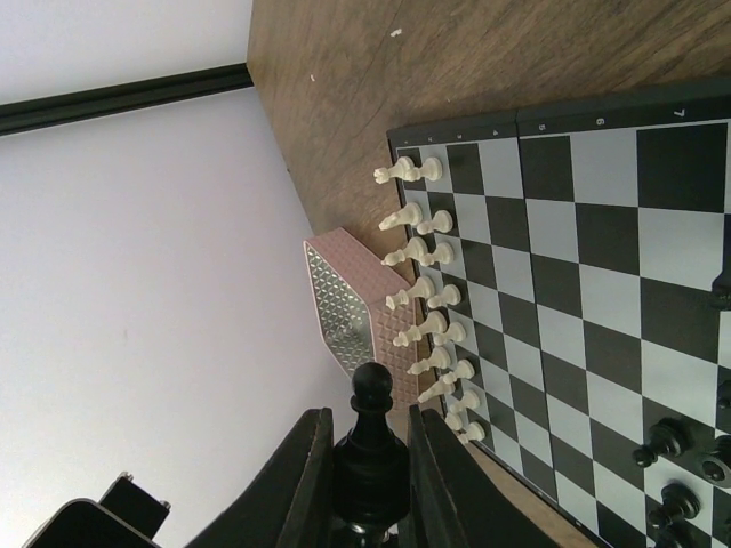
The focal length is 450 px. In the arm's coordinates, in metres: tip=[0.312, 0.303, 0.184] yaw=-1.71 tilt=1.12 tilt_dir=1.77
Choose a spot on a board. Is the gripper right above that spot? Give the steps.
Board: at (589, 206)
Where the gripper would land: (370, 434)
Error right in the picture: about -0.067 m, after correcting for the viewing angle (in raw pixels, the point is right of the landing spot)
Error up in the picture: about -0.027 m, after correcting for the viewing angle (in raw pixels, the point is above the landing spot)
Picture right, in the arm's axes = (cos(yaw), sin(yaw)) = (cos(-1.71), sin(-1.71)) = (-0.139, -0.990)
Picture up, in the arm's axes = (-sin(yaw), cos(yaw)) = (0.990, -0.139)
Move = error right * picture right + error up * picture up = -0.067 * (-0.139, -0.990) + (-0.027) * (0.990, -0.139) = (-0.017, 0.070) m
Goal = tip + move = (0.312, 0.303) + (-0.017, 0.070) = (0.295, 0.373) m
Length of the move = sqrt((-0.017)^2 + 0.070^2) = 0.072 m
Lined up (within 0.02 m)? 0.072 >= 0.02, so no
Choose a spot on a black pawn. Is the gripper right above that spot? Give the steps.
Black pawn: at (668, 438)
Where the gripper would land: (370, 434)
Error right in the picture: about 0.015 m
Error up in the picture: about -0.105 m
Picture right, in the arm's axes = (cos(yaw), sin(yaw)) = (cos(-1.71), sin(-1.71)) = (-0.139, -0.990)
Picture up, in the arm's axes = (-sin(yaw), cos(yaw)) = (0.990, -0.139)
Move = error right * picture right + error up * picture up = 0.015 * (-0.139, -0.990) + (-0.105) * (0.990, -0.139) = (-0.106, 0.000) m
Goal = tip + move = (0.312, 0.303) + (-0.106, 0.000) = (0.206, 0.303) m
Length of the move = sqrt((-0.106)^2 + 0.000^2) = 0.106 m
Lined up (within 0.02 m)? 0.106 >= 0.02, so no
